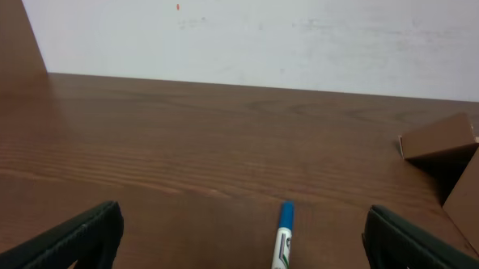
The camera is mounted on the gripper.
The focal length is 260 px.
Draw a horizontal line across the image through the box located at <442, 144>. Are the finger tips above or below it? Below.
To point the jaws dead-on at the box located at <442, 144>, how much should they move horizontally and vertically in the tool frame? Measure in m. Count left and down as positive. (-0.248, 0.091)
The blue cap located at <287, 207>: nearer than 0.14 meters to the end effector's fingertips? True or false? False.
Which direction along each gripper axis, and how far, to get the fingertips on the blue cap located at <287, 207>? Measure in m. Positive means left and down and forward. (-0.053, 0.149, 0.161)
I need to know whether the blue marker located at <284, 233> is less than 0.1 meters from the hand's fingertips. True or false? False.
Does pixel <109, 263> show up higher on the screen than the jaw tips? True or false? False.
